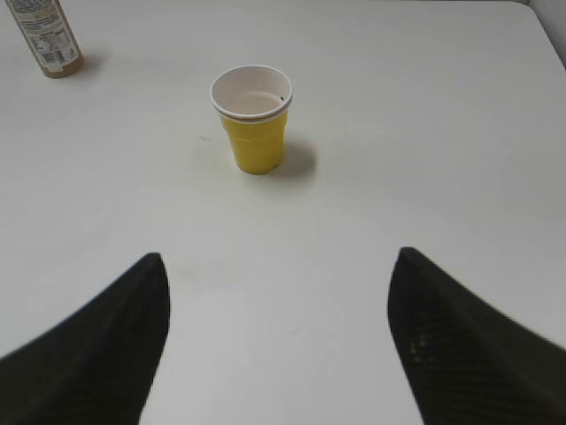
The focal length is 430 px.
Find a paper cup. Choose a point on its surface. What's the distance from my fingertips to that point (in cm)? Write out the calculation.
Where the fingertips would meet: pixel (280, 287), depth ≈ 12.1 cm
Paper cup: pixel (254, 119), depth ≈ 35.0 cm
Forward = object depth − fingertip depth = 35.0 − 12.1 = 22.9 cm
Right of the fingertips ≈ -2.4 cm
Down from the fingertips ≈ -8.7 cm
Total distance = √(forward² + right² + down²) = √(22.9² + (-2.4)² + (-8.7)²) = 24.6 cm
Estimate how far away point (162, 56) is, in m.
0.542
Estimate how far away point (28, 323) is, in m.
0.337
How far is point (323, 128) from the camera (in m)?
0.457
